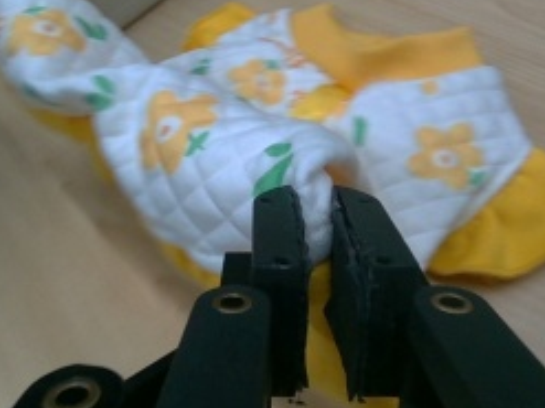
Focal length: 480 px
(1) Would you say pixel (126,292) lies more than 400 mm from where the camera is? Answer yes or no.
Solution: no
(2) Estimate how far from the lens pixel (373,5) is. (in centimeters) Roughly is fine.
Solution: 28 cm
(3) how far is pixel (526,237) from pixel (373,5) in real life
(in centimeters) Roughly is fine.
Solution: 17 cm
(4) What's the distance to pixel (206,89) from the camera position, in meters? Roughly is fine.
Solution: 0.17 m
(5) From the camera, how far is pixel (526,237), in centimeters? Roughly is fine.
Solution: 17 cm
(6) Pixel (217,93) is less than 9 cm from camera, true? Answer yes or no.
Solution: no
